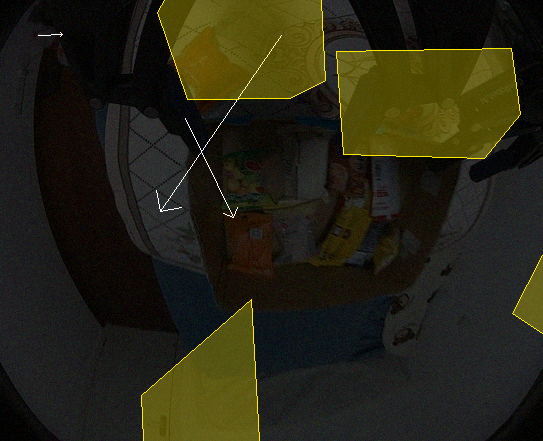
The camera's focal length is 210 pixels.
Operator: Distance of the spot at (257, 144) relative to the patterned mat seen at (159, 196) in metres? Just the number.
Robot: 0.167
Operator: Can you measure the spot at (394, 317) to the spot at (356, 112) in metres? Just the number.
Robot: 1.342
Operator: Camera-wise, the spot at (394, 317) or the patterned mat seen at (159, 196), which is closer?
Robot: patterned mat seen at (159, 196)
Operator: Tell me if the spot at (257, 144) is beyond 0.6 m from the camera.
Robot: No.
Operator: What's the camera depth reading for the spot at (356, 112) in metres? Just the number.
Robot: 0.083
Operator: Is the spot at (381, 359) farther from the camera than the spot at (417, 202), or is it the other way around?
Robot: spot at (381, 359)
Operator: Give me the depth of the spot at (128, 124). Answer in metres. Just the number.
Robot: 0.235
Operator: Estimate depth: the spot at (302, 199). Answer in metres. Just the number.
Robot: 0.294
